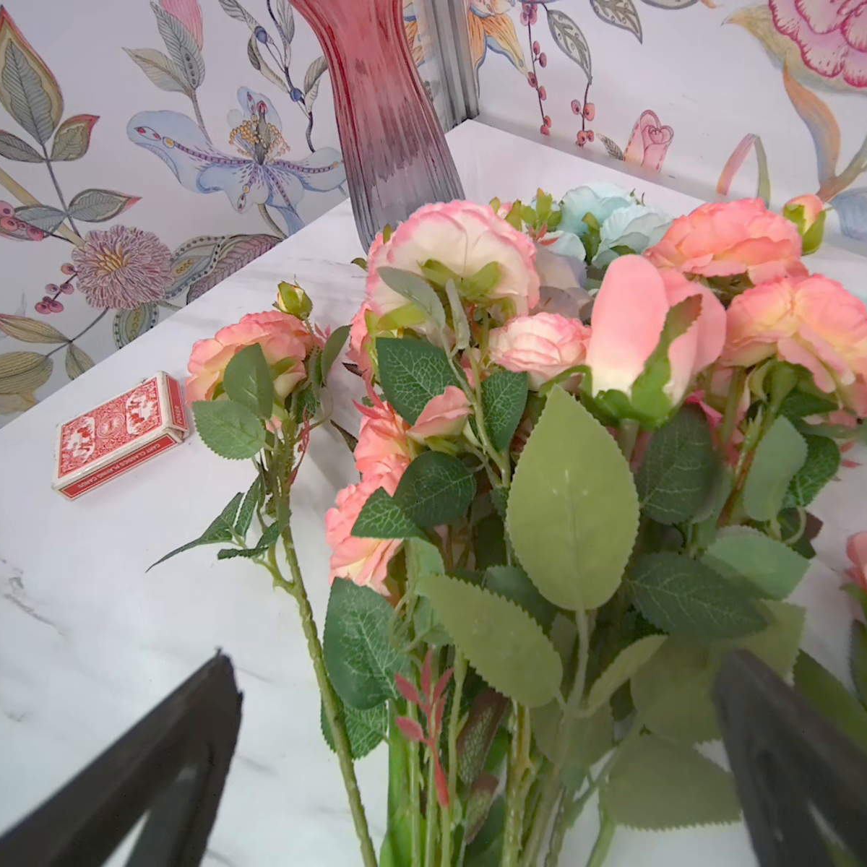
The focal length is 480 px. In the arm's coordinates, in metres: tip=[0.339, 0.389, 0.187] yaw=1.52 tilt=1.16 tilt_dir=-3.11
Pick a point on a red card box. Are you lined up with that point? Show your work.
Red card box: at (131, 428)
Going straight down, the gripper lands at: (523, 761)
Offset right in the image ~ -0.298 m
Offset up in the image ~ 0.207 m
Image right, in the arm's axes = (cos(yaw), sin(yaw)) = (cos(1.52), sin(1.52)) = (0.051, 0.999)
Image up, in the arm's axes = (-sin(yaw), cos(yaw)) = (-0.999, 0.051)
Move = offset right * image right + offset up * image up = -0.298 * (0.051, 0.999) + 0.207 * (-0.999, 0.051) = (-0.222, -0.287) m
Target = tip + move = (0.339, 0.389) + (-0.222, -0.287) = (0.117, 0.102) m
Distance to move = sqrt((-0.222)**2 + (-0.287)**2) = 0.363 m
Lined up (within 0.02 m)? 0.363 >= 0.02, so no
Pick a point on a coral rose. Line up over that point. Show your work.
Coral rose: at (800, 320)
Going straight down, the gripper lands at: (523, 761)
Offset right in the image ~ 0.130 m
Offset up in the image ~ 0.142 m
Image right, in the arm's axes = (cos(yaw), sin(yaw)) = (cos(1.52), sin(1.52)) = (0.051, 0.999)
Image up, in the arm's axes = (-sin(yaw), cos(yaw)) = (-0.999, 0.051)
Move = offset right * image right + offset up * image up = 0.130 * (0.051, 0.999) + 0.142 * (-0.999, 0.051) = (-0.135, 0.137) m
Target = tip + move = (0.339, 0.389) + (-0.135, 0.137) = (0.204, 0.526) m
Distance to move = sqrt((-0.135)**2 + 0.137**2) = 0.192 m
Already lined up (within 0.02 m)? 0.192 >= 0.02, so no
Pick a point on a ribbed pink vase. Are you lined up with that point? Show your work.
Ribbed pink vase: at (400, 170)
Going straight down, the gripper lands at: (523, 761)
Offset right in the image ~ -0.073 m
Offset up in the image ~ 0.349 m
Image right, in the arm's axes = (cos(yaw), sin(yaw)) = (cos(1.52), sin(1.52)) = (0.051, 0.999)
Image up, in the arm's axes = (-sin(yaw), cos(yaw)) = (-0.999, 0.051)
Move = offset right * image right + offset up * image up = -0.073 * (0.051, 0.999) + 0.349 * (-0.999, 0.051) = (-0.352, -0.055) m
Target = tip + move = (0.339, 0.389) + (-0.352, -0.055) = (-0.013, 0.334) m
Distance to move = sqrt((-0.352)**2 + (-0.055)**2) = 0.356 m
Lined up (within 0.02 m)? 0.356 >= 0.02, so no
